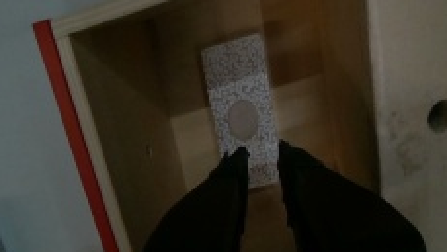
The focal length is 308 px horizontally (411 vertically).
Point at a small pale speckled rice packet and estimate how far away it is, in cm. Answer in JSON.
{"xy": [241, 85], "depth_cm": 17.9}
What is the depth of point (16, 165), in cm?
21.0
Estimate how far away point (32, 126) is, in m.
0.206
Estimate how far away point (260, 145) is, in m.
0.186
